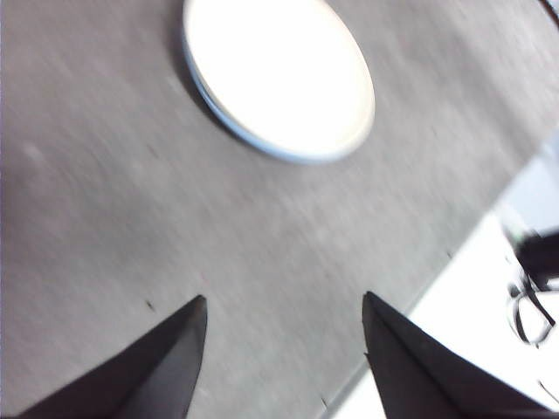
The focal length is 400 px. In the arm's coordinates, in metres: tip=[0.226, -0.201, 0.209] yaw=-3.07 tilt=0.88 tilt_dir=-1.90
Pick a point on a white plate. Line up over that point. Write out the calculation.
White plate: pixel (278, 67)
Going straight down, the gripper lands at: (174, 354)
Gap right in the image: about 0.070 m
Gap up in the image: about 0.279 m
Image right, in the arm's axes = (cos(yaw), sin(yaw)) = (cos(-3.07), sin(-3.07)) = (-0.997, -0.072)
Image up, in the arm's axes = (-sin(yaw), cos(yaw)) = (0.072, -0.997)
Move = gap right * image right + gap up * image up = 0.070 * (-0.997, -0.072) + 0.279 * (0.072, -0.997) = (-0.050, -0.283) m
New position = tip + move = (0.226, -0.201) + (-0.050, -0.283) = (0.176, -0.484) m
Distance to move = sqrt((-0.050)^2 + (-0.283)^2) = 0.287 m
Lined up to begin with (within 0.02 m)? 0.287 >= 0.02, so no
